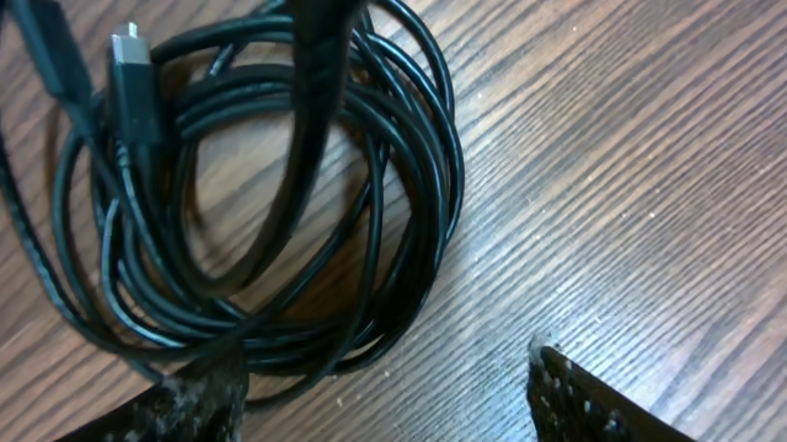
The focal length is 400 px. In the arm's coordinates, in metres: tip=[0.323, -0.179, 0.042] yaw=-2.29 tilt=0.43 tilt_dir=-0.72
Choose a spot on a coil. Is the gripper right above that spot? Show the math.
Coil: at (406, 160)
Going straight down, the gripper lands at: (391, 315)
Error right in the image: about 0.004 m
Error up in the image: about 0.053 m
Image right, in the arm's axes = (cos(yaw), sin(yaw)) = (cos(-2.29), sin(-2.29)) = (-0.659, -0.752)
Image up, in the arm's axes = (-sin(yaw), cos(yaw)) = (0.752, -0.659)
Move = error right * image right + error up * image up = 0.004 * (-0.659, -0.752) + 0.053 * (0.752, -0.659) = (0.037, -0.038) m
Goal = tip + move = (0.323, -0.179) + (0.037, -0.038) = (0.360, -0.217) m
Length of the move = sqrt(0.037^2 + (-0.038)^2) = 0.053 m
Lined up (within 0.02 m)? 0.053 >= 0.02, so no
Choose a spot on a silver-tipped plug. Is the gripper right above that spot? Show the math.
Silver-tipped plug: at (127, 52)
Going straight down, the gripper lands at: (391, 315)
Error right in the image: about -0.073 m
Error up in the image: about 0.079 m
Image right, in the arm's axes = (cos(yaw), sin(yaw)) = (cos(-2.29), sin(-2.29)) = (-0.659, -0.752)
Image up, in the arm's axes = (-sin(yaw), cos(yaw)) = (0.752, -0.659)
Move = error right * image right + error up * image up = -0.073 * (-0.659, -0.752) + 0.079 * (0.752, -0.659) = (0.108, 0.003) m
Goal = tip + move = (0.323, -0.179) + (0.108, 0.003) = (0.431, -0.176) m
Length of the move = sqrt(0.108^2 + 0.003^2) = 0.108 m
Lined up (within 0.02 m)? 0.108 >= 0.02, so no
